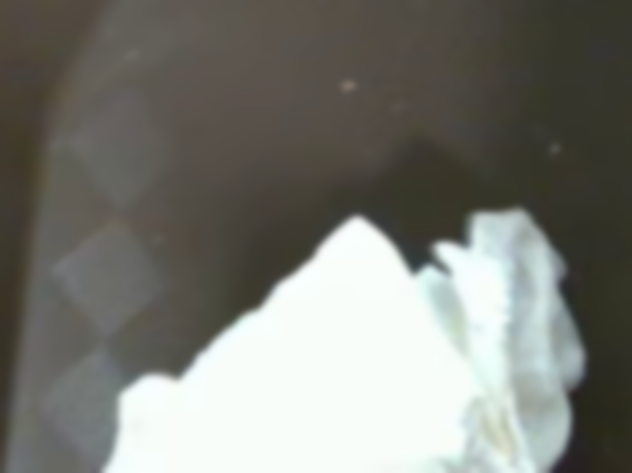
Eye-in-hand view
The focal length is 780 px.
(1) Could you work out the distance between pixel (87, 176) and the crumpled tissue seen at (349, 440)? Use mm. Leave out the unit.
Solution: 52
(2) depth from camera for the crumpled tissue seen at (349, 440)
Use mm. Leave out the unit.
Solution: 83
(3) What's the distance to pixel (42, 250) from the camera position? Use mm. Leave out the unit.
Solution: 108
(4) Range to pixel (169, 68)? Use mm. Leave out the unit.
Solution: 108
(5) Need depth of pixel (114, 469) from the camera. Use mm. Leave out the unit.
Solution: 95
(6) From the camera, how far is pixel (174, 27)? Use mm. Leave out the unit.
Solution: 109
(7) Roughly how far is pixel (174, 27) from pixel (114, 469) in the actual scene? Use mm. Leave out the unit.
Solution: 58
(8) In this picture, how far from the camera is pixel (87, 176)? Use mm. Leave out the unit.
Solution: 108
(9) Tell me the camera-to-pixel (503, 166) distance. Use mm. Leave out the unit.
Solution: 100
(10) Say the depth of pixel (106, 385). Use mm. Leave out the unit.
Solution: 104
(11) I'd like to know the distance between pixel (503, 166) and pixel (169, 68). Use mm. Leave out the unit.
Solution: 46
